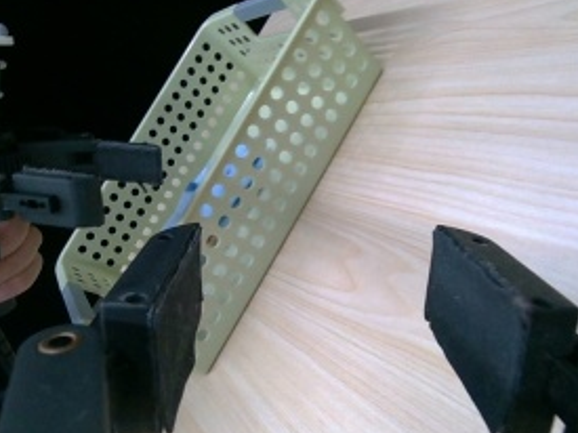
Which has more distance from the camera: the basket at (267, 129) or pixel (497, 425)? the basket at (267, 129)
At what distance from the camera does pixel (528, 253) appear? 20.8 cm
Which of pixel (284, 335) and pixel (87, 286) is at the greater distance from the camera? pixel (87, 286)
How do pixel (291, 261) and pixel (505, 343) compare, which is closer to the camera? pixel (505, 343)
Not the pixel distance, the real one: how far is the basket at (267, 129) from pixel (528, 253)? 17.0 cm
